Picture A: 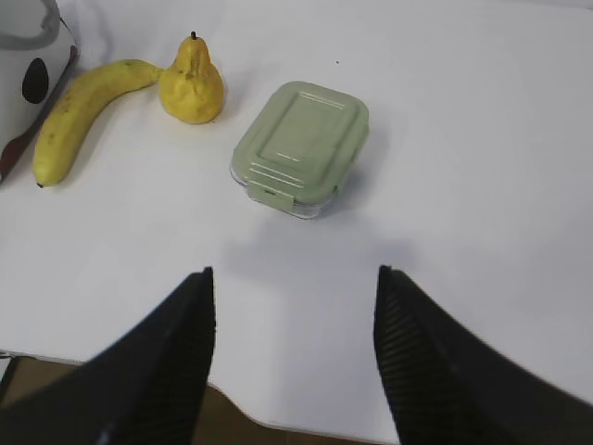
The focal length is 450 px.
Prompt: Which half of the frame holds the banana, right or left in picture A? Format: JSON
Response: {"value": "left"}

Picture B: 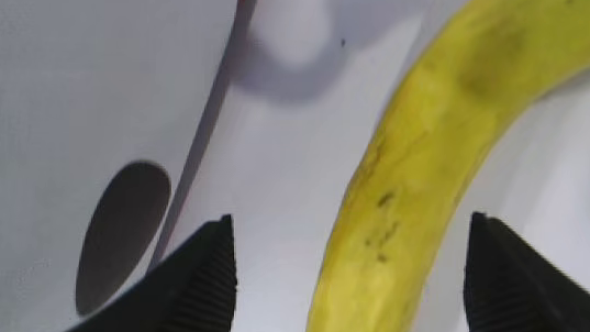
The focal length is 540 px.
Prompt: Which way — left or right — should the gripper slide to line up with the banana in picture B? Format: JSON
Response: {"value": "right"}

